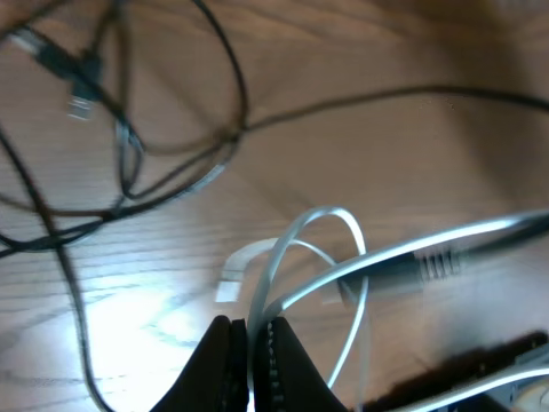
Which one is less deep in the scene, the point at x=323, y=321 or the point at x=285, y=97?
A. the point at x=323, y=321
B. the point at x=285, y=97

B

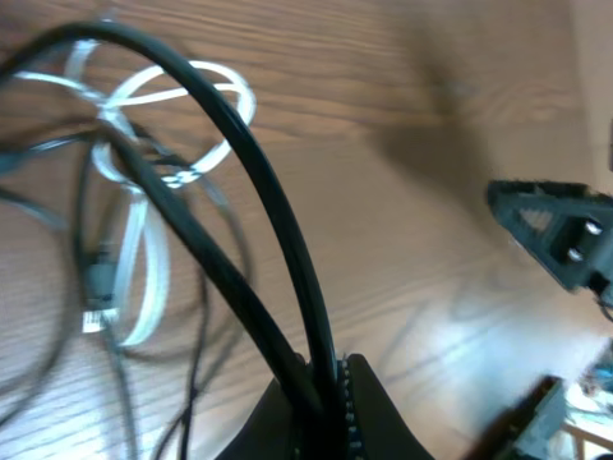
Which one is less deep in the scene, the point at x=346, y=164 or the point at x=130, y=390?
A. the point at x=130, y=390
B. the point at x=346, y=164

A

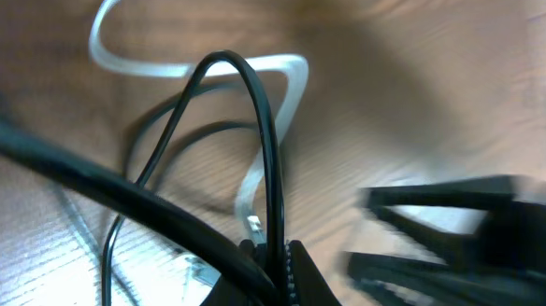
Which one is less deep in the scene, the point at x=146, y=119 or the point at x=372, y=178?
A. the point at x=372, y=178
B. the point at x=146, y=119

B

